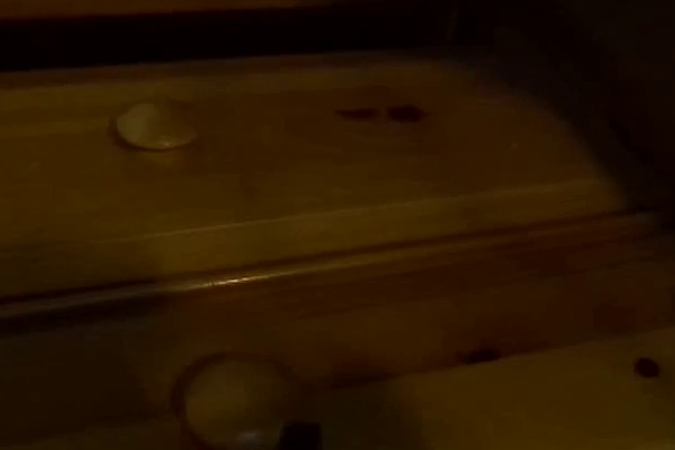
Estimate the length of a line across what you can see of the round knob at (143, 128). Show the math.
True span ~ 4.1 cm
Opposite edges: (116, 134), (189, 119)
Apparent span = sqrt((189 - 116)**2 + (134 - 119)**2) = 75 px
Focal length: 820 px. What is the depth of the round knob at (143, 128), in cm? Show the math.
Depth = focal length * true span / apparent span = 820 * 4.1 / 75 = 44.8 cm
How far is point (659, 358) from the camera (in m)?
0.361
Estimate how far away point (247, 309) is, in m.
0.361
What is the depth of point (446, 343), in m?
0.355
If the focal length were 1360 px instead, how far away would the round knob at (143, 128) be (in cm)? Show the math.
Depth = focal length * true span / apparent span = 1360 * 4.1 / 75 = 74.3 cm
